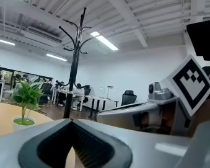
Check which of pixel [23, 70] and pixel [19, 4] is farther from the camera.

pixel [23, 70]

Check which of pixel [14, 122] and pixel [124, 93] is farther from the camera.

pixel [124, 93]

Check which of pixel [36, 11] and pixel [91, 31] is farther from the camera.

pixel [91, 31]

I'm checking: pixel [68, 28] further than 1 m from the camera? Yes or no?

Yes.

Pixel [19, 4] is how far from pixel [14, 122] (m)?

2.84

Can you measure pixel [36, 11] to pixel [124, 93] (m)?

3.89

